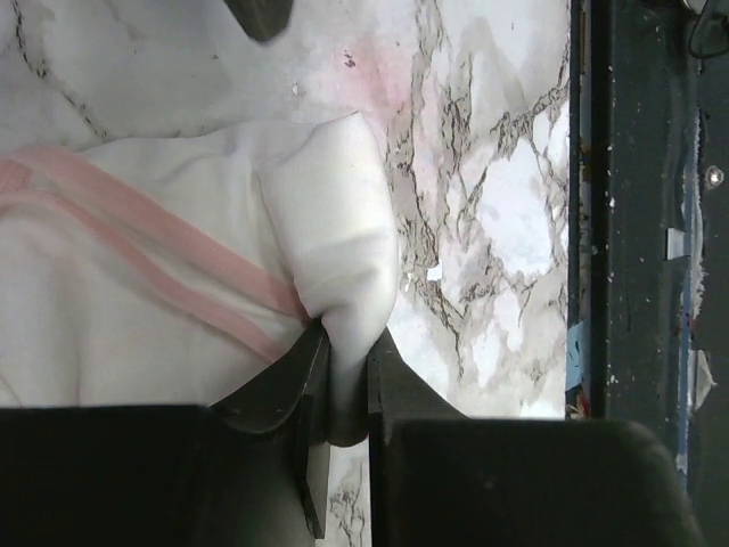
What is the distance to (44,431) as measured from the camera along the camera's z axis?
0.033 m

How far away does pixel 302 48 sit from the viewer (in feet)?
0.475

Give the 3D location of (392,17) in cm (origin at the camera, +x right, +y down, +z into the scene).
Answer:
(0.9, -9.3, 15.8)

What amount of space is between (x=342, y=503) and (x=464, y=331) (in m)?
0.080

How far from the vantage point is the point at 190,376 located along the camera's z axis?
133mm

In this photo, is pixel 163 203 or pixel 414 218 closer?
pixel 163 203

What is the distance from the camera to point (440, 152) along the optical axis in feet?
0.558

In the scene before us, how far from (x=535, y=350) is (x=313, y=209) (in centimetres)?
12.9

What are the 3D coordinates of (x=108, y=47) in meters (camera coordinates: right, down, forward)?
(-0.072, -0.064, 0.122)

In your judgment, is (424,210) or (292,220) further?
(424,210)

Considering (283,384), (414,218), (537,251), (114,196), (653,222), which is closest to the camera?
(283,384)

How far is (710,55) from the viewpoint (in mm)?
230

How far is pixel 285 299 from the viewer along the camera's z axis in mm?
132

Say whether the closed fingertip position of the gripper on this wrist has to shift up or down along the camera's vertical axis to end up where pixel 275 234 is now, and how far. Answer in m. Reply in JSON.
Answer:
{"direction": "up", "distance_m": 0.031}

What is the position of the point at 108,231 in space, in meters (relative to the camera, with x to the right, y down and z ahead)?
(-0.069, -0.012, 0.117)

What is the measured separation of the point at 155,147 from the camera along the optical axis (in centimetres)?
12.0

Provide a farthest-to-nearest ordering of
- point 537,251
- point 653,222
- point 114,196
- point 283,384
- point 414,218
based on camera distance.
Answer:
point 653,222 > point 537,251 > point 414,218 > point 114,196 > point 283,384

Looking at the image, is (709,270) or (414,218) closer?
(414,218)

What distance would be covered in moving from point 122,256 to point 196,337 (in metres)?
0.031

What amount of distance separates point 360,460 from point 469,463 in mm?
143

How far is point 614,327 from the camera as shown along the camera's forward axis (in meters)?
0.223

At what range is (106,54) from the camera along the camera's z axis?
0.122 m

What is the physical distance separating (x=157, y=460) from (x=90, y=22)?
0.437 feet

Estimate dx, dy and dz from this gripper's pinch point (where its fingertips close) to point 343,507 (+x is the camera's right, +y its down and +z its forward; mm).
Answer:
(-2, 65, 13)

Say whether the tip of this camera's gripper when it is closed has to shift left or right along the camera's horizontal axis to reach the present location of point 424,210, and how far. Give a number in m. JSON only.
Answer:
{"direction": "right", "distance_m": 0.028}

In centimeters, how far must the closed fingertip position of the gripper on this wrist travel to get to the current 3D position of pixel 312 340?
3.1

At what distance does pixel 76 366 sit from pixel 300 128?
0.094 metres
